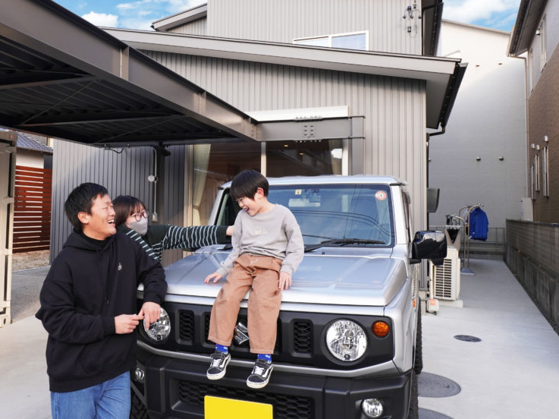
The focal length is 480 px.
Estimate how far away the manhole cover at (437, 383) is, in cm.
455.1
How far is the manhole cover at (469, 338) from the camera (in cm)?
630.5
